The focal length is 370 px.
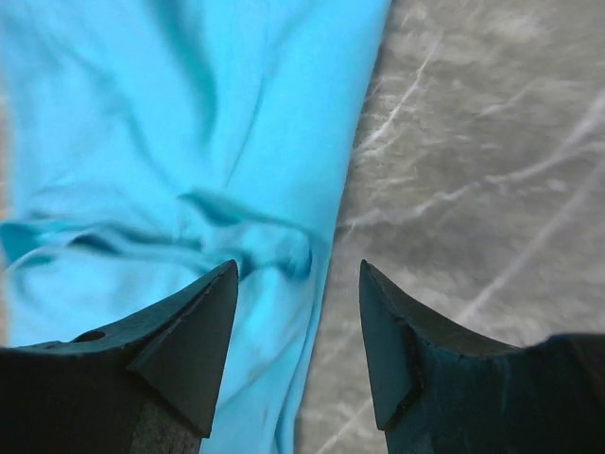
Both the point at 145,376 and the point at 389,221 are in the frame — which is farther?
the point at 389,221

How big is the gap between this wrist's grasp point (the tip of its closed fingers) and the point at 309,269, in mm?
49

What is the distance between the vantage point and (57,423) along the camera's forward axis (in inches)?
1.97

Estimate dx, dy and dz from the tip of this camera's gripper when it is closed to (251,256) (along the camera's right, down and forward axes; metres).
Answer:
(-0.025, -0.002, 0.045)

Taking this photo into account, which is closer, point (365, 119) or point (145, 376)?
point (145, 376)

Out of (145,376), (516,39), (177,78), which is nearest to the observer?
(145,376)

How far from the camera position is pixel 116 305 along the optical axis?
21.2cm

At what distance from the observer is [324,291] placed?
0.21 meters

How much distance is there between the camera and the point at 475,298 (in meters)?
0.20

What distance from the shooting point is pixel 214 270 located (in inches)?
5.29

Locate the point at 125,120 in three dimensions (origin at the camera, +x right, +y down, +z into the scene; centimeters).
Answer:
(-9.8, -5.6, 19.6)

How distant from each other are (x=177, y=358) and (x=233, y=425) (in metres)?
0.17

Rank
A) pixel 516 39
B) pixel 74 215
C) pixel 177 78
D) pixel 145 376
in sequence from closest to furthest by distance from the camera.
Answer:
pixel 145 376 → pixel 516 39 → pixel 177 78 → pixel 74 215

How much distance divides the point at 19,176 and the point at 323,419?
0.24 metres

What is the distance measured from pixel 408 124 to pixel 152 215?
0.469 feet

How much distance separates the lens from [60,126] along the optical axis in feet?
0.67

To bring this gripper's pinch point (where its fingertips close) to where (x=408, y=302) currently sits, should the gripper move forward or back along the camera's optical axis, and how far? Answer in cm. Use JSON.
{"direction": "back", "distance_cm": 4.8}

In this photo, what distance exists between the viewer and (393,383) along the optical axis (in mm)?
85

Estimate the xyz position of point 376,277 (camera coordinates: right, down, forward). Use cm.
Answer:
(2.2, 1.7, 12.3)

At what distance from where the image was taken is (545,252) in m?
0.19

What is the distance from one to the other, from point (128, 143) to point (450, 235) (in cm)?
17.8

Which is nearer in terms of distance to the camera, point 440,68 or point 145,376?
point 145,376

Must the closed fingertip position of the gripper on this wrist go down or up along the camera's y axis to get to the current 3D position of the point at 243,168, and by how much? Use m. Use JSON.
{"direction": "up", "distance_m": 0.047}

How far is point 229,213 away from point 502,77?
0.15 meters

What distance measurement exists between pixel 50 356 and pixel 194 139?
16.1cm

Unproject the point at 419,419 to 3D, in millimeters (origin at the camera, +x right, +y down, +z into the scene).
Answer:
(20, 36, 68)

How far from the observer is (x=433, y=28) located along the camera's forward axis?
16.6 cm
